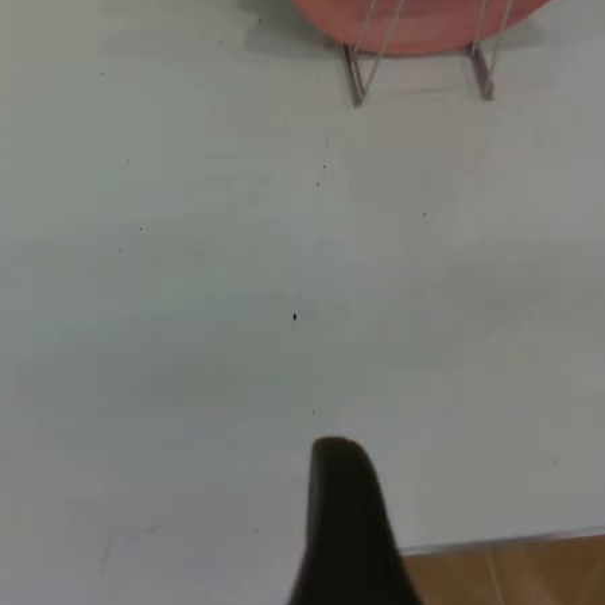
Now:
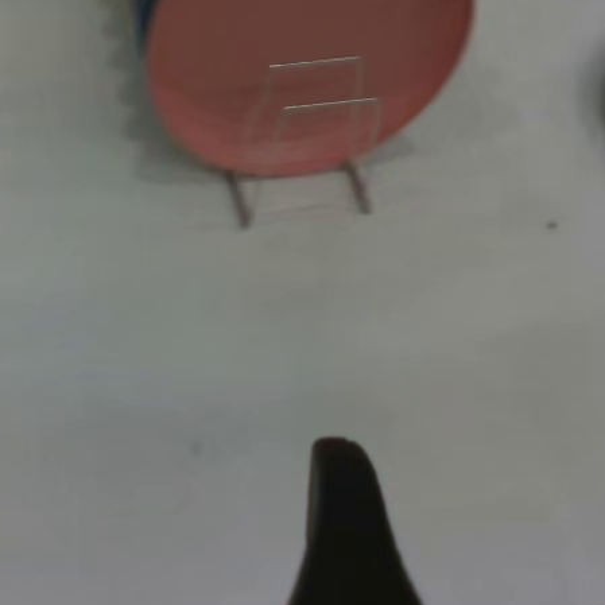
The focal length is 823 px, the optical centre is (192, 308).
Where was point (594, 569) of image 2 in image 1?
out of view
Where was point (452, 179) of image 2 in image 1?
[583, 70]
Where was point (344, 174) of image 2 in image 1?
[467, 58]
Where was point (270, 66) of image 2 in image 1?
out of view
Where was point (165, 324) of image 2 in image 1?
[269, 194]
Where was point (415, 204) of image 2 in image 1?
[542, 92]
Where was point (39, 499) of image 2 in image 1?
[136, 348]
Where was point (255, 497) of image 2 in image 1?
[349, 366]
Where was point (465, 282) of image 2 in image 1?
[588, 174]
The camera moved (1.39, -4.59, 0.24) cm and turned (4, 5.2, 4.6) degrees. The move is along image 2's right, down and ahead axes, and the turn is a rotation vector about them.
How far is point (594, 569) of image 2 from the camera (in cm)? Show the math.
In image 1: out of view, so can't triangulate
Depth ≈ 44.0 cm
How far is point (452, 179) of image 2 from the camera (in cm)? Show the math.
In image 1: (583, 70)
Lens distortion: small
With the camera's turn undone = (583, 70) rotated by (-4, -5.2, -4.6) degrees = (472, 113)
Disparity in y = 113 - 179 = -66 px
Pixels from centre = 113 - 308 = -195 px
Depth = (focal length × move down - pixels from centre × move ahead) / disparity = (823 × (-4.59) - (-195) × 0.24) / (-66) = (-3777.57 - (-46.8)) / (-66) = -3730.77 / (-66) = 56.5 cm
